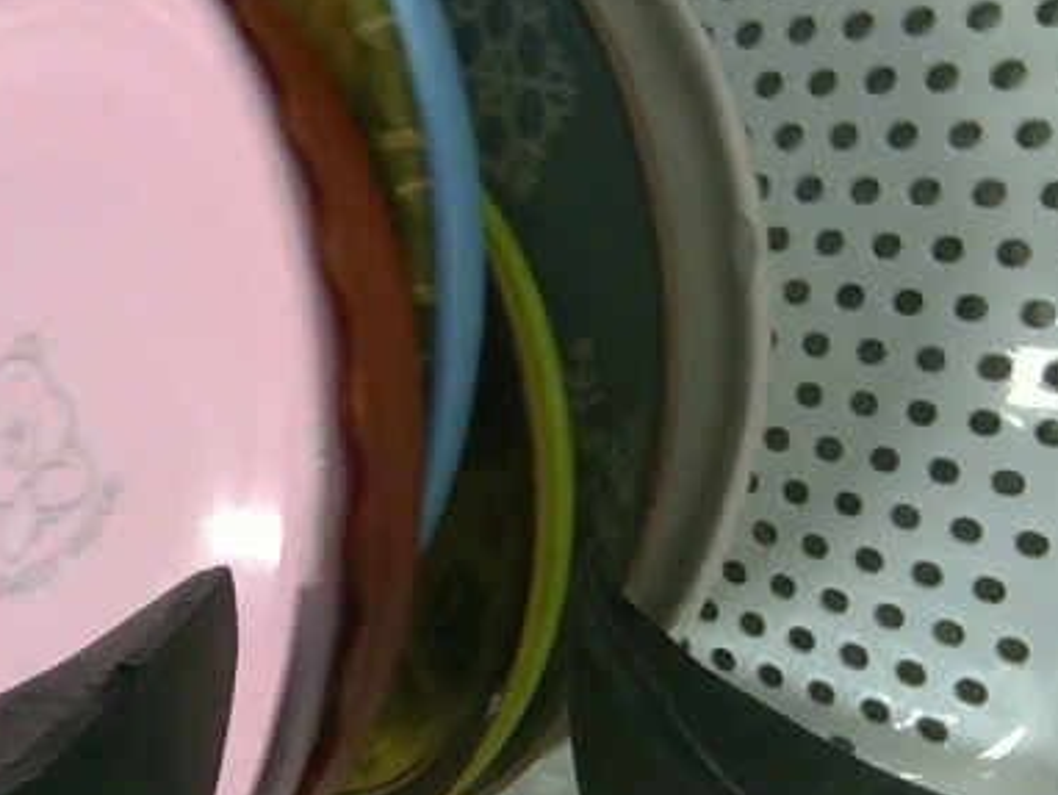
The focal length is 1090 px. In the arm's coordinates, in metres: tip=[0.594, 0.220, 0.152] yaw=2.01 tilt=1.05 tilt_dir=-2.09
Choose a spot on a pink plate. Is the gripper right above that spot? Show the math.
Pink plate: at (9, 358)
Where the gripper would land: (395, 600)
Offset right in the picture: about -0.096 m
Offset up in the picture: about 0.034 m
Picture right, in the arm's axes = (cos(yaw), sin(yaw)) = (cos(2.01), sin(2.01)) = (-0.425, 0.905)
Picture up, in the arm's axes = (-sin(yaw), cos(yaw)) = (-0.905, -0.425)
Move = offset right * picture right + offset up * picture up = -0.096 * (-0.425, 0.905) + 0.034 * (-0.905, -0.425) = (0.010, -0.101) m
New position = tip + move = (0.594, 0.220) + (0.010, -0.101) = (0.604, 0.119) m
Distance to move = sqrt(0.010^2 + (-0.101)^2) = 0.101 m
Lined up (within 0.02 m)? 0.101 >= 0.02, so no
